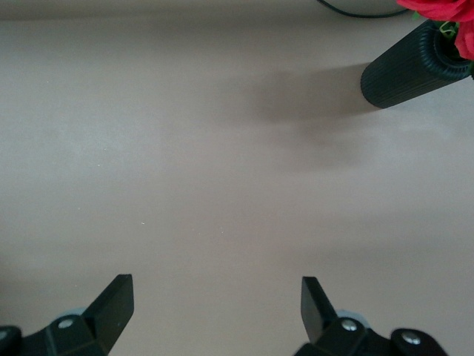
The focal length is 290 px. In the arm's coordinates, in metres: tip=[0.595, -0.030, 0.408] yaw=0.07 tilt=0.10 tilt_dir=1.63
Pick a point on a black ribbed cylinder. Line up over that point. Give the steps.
Black ribbed cylinder: at (411, 67)
Spot straight below the gripper: (231, 206)
Offset right in the picture ≈ 0.265 m
Offset up in the picture ≈ 0.214 m
Picture right, in the arm's axes = (cos(yaw), sin(yaw)) = (cos(0.07), sin(0.07)) = (0.998, 0.070)
Picture up, in the arm's axes = (-sin(yaw), cos(yaw)) = (-0.070, 0.998)
Move = offset right · picture right + offset up · picture up = 0.265 · (0.998, 0.070) + 0.214 · (-0.070, 0.998) = (0.249, 0.232) m
Target = tip + move = (0.595, -0.030) + (0.249, 0.232) = (0.844, 0.202) m
Length of the move = √(0.249² + 0.232²) = 0.340 m
Lined up before the move (within 0.02 m)? 0.340 ≥ 0.02, so no
